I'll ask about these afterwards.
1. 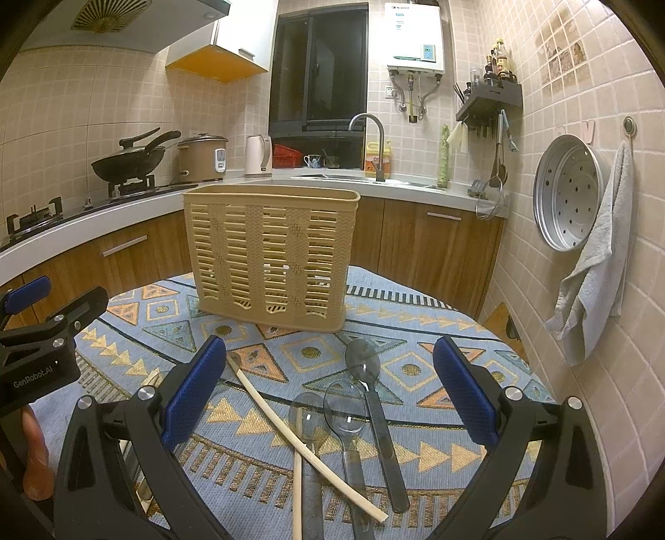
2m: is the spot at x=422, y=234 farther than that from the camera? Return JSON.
{"value": false}
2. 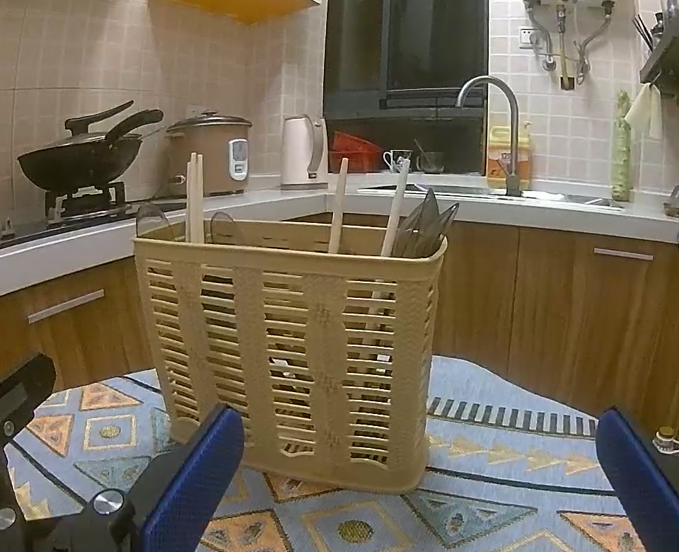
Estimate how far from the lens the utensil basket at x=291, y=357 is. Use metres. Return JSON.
{"value_m": 0.233}
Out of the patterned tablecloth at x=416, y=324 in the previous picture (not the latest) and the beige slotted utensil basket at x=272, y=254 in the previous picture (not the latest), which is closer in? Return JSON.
{"value": "beige slotted utensil basket"}
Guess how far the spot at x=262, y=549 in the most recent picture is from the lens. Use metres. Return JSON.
{"value_m": 0.201}
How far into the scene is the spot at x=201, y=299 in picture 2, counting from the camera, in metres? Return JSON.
{"value_m": 0.243}
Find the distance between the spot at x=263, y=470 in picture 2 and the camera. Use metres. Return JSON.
{"value_m": 0.264}
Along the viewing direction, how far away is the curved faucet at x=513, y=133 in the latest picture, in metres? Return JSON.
{"value_m": 1.275}
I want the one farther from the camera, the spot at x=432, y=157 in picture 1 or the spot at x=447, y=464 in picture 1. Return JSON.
{"value": "spot at x=432, y=157 in picture 1"}
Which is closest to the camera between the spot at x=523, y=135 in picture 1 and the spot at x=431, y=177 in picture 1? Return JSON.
{"value": "spot at x=523, y=135 in picture 1"}
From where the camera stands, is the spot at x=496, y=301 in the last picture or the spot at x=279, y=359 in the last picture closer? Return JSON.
{"value": "spot at x=279, y=359 in the last picture"}
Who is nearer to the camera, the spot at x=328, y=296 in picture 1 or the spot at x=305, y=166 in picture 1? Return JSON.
{"value": "spot at x=328, y=296 in picture 1"}
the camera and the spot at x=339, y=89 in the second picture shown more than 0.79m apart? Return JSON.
{"value": true}
